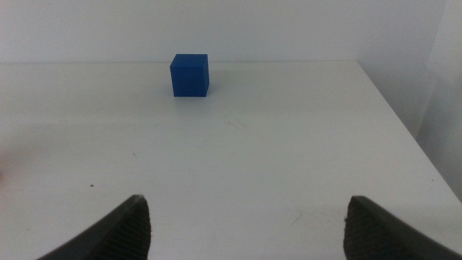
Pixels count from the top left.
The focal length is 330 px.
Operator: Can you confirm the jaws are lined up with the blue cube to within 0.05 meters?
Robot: no
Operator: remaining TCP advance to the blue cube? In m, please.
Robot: 0.396 meters
